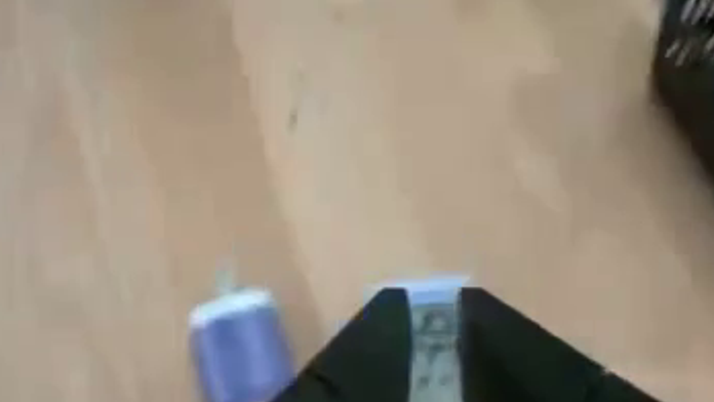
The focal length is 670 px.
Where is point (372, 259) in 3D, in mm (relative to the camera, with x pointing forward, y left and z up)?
(254, -6, -22)

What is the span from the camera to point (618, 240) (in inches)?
10.26

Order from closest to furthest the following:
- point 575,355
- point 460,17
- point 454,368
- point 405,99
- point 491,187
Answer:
point 575,355 < point 454,368 < point 491,187 < point 405,99 < point 460,17

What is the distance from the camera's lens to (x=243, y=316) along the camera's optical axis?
0.209 meters

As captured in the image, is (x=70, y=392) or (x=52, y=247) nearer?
(x=70, y=392)

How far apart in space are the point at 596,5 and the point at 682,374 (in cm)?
18.2

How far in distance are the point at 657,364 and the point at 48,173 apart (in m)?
0.246

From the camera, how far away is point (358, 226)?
261mm

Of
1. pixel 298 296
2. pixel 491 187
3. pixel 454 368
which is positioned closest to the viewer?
pixel 454 368

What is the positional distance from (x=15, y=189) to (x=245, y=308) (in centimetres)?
12.1

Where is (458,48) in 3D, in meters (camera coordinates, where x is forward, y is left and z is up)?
(0.308, -0.047, 0.071)

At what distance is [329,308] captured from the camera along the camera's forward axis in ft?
0.799

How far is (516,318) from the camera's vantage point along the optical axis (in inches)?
3.61

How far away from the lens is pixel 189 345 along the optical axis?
9.27 inches

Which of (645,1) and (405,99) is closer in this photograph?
(405,99)

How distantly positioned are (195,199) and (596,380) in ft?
0.700

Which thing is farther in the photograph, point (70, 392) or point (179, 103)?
point (179, 103)

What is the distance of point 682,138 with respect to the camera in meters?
0.281

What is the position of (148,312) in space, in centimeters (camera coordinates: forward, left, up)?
(24.1, 7.6, -4.1)

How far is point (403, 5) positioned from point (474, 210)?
115mm

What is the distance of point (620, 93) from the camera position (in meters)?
0.297

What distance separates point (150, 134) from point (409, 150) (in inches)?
4.28

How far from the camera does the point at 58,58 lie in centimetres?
29.8
